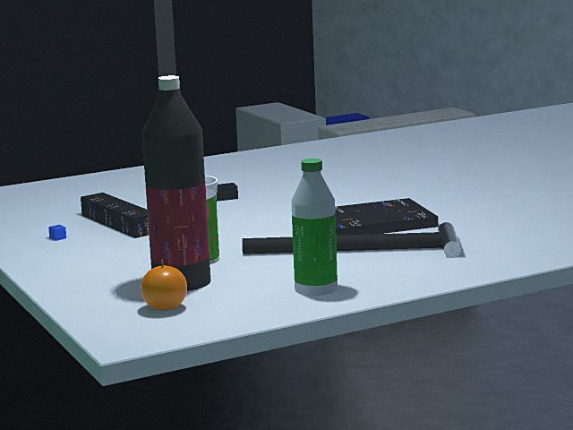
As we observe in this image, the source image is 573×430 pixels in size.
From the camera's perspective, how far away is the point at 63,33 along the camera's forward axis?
4.922 m

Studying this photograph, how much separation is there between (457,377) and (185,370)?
69.6 centimetres

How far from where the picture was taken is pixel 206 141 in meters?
5.592

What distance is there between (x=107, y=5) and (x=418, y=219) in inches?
120.37

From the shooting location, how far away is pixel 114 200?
7.822 ft

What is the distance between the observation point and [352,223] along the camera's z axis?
7.356ft

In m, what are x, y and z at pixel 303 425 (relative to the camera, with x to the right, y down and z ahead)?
(0.038, 0.487, 3.131)

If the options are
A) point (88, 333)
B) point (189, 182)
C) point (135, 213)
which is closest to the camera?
point (88, 333)

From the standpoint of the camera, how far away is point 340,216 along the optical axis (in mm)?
2288

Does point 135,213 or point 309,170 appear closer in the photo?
point 309,170

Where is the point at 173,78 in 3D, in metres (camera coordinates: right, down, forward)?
(-0.163, -0.196, 1.943)

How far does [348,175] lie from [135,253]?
23.64 inches

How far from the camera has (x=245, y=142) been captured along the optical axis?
197.70 inches

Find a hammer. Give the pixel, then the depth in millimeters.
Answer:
(368, 242), 2139 millimeters

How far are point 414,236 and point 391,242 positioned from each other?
38 millimetres

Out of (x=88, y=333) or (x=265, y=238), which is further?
(x=265, y=238)

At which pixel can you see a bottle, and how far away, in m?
[176, 186], 1.949 m

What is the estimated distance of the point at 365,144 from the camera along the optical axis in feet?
9.534

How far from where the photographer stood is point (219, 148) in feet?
18.576
